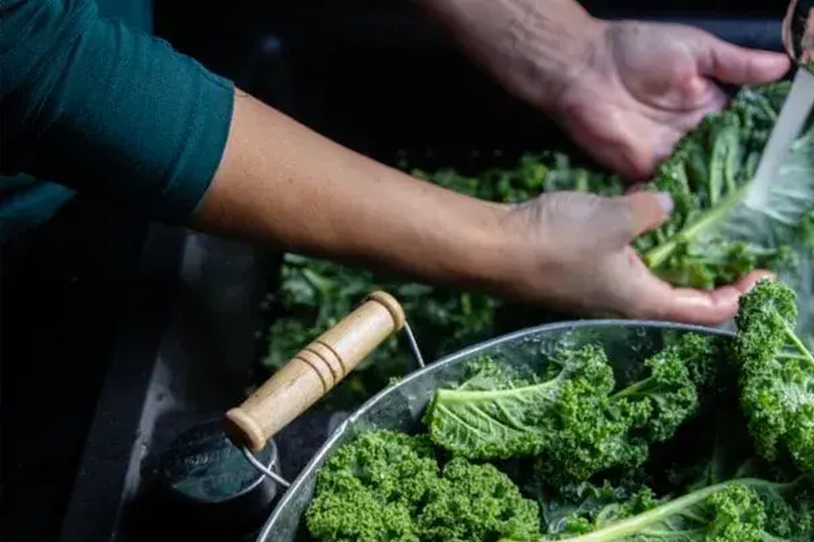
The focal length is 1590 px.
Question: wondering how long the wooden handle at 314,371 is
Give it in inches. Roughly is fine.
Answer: That's around 5 inches.

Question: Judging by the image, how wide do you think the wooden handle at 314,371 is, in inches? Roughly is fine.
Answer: I'd estimate 1 inch.

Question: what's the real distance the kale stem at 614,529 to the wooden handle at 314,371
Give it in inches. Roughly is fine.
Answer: 8 inches or so.

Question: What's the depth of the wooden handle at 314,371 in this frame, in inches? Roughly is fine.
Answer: 36 inches from the camera.

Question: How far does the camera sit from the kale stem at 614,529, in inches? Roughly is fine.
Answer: 35 inches from the camera.

